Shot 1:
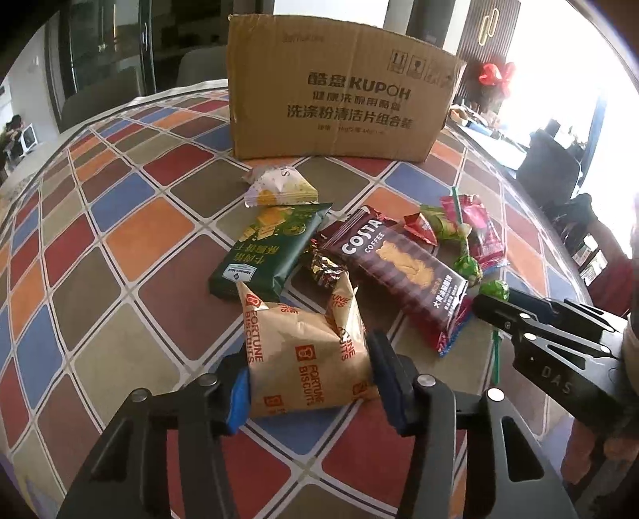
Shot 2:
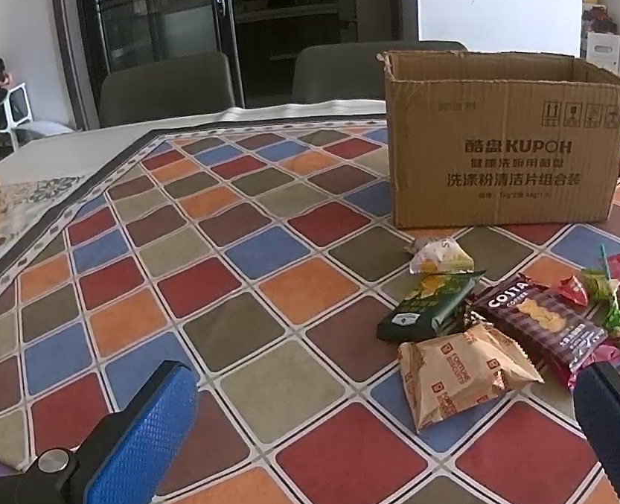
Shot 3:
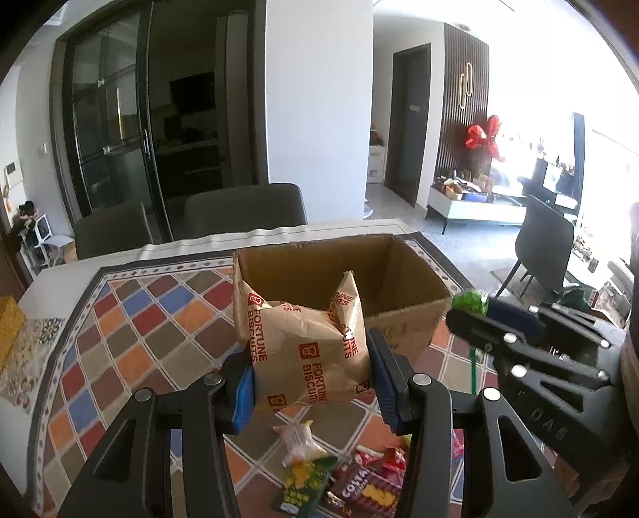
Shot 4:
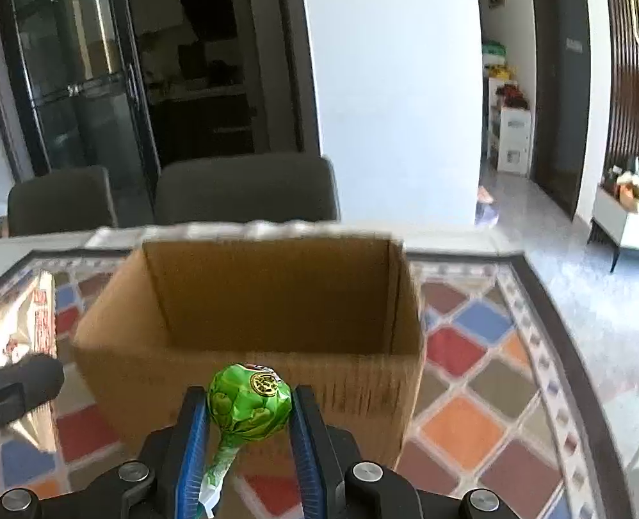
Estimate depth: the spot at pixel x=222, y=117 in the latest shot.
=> About 127.6 inches.
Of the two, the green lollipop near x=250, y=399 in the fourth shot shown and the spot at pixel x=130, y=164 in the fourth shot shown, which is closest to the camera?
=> The green lollipop near x=250, y=399 in the fourth shot shown.
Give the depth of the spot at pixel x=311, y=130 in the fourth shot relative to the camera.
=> About 53.5 inches.
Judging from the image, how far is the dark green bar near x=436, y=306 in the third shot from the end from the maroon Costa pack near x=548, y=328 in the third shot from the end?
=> About 3.1 inches.
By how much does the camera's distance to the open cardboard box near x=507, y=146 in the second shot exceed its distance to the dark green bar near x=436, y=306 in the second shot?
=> About 2.6 inches.
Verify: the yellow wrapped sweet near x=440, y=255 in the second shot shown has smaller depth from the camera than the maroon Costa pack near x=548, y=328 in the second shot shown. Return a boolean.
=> False
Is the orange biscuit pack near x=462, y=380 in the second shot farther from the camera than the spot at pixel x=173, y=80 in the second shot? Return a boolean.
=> False
